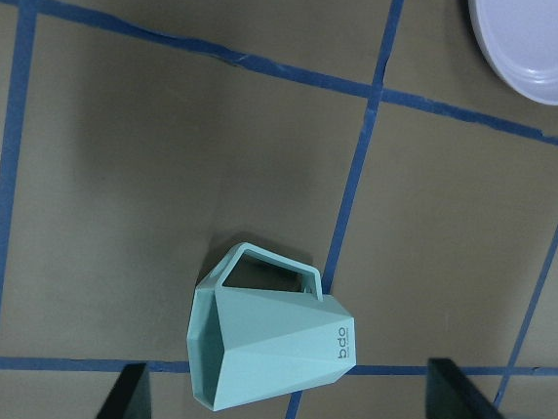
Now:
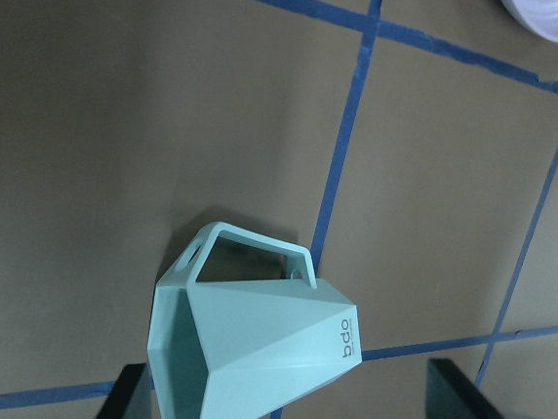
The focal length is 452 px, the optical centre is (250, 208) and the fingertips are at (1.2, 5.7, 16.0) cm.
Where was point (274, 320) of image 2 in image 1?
[280, 320]
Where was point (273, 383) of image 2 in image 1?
[276, 369]
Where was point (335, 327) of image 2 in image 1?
[332, 332]
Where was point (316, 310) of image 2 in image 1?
[317, 317]
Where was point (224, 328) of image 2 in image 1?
[239, 321]
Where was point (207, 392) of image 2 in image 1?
[223, 365]
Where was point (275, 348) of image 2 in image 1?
[279, 341]
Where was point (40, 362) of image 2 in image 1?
[108, 339]
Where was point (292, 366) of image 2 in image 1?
[293, 357]
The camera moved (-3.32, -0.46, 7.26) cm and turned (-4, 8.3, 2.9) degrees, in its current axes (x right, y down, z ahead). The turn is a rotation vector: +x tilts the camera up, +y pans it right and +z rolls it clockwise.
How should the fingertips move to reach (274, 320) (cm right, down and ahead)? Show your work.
In image 1: (280, 320)
Lens distortion: small
Without the rotation = (280, 320) rotated by (4, -8.3, -2.9) degrees = (219, 287)
Disparity in x = 219 - 274 = -55 px
Pixels from centre = 219 - 250 = -31 px
Depth = (focal length · move right - pixels from centre · move ahead) / disparity = (452 · (-3.32) - (-31) · 7.26) / (-55) = (-1500.64 - (-225.06)) / (-55) = -1275.58 / (-55) = 23.2 cm
Right of the camera = (x - centre x) · depth / focal length = (274 - 250) · 23.2 / 452 = 1.2 cm
Down from the camera = (y - centre y) · depth / focal length = (320 - 208) · 23.2 / 452 = 5.7 cm
From the fingertips = (right, down, depth) - fingertips = (1.2, 5.7, 23.2) - (1.2, 5.7, 16.0) = (0.0, 0.0, 7.2) cm
Between the fingers? no
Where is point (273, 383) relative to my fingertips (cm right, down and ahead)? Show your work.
In image 1: (276, 369)
Lens distortion: small
Without the rotation = (276, 369) rotated by (4, -8.3, -2.9) degrees = (218, 335)
Disparity in x = 218 - 273 = -55 px
Pixels from centre = 218 - 250 = -32 px
Depth = (focal length · move right - pixels from centre · move ahead) / disparity = (452 · (-3.32) - (-32) · 7.26) / (-55) = (-1500.64 - (-232.32)) / (-55) = -1268.32 / (-55) = 23.1 cm
Right of the camera = (x - centre x) · depth / focal length = (273 - 250) · 23.1 / 452 = 1.2 cm
Down from the camera = (y - centre y) · depth / focal length = (383 - 208) · 23.1 / 452 = 8.9 cm
From the fingertips = (right, down, depth) - fingertips = (1.2, 8.9, 23.1) - (1.2, 5.7, 16.0) = (0.0, 3.2, 7.1) cm
Between the fingers? no
